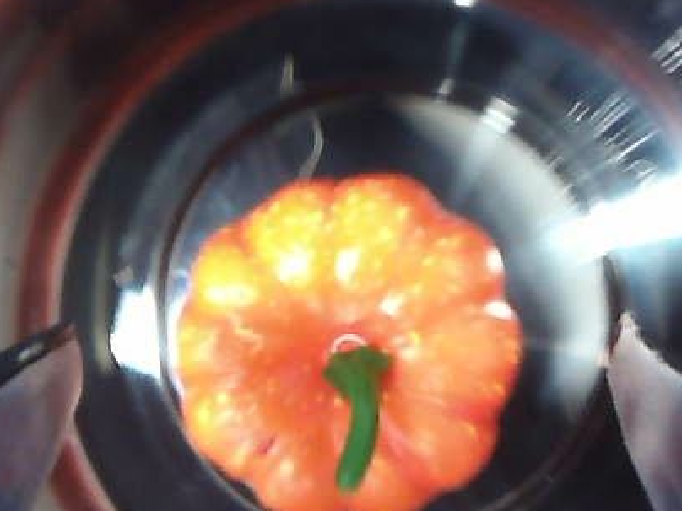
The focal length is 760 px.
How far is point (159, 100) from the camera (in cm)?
21.4
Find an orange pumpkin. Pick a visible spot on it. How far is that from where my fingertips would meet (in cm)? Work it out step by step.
Where the fingertips would meet: at (347, 343), depth ≈ 13.4 cm
Orange pumpkin: at (346, 287), depth ≈ 15.6 cm
Forward = object depth - fingertip depth = 15.6 - 13.4 = 2.2 cm
Right of the fingertips ≈ 0.0 cm
Down from the fingertips ≈ -0.7 cm
Distance = sqrt(forward^2 + right^2 + down^2) = sqrt(2.2^2 + 0.0^2 + (-0.7)^2) = 2.3 cm
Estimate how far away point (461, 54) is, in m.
0.22
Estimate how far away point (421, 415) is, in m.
0.15
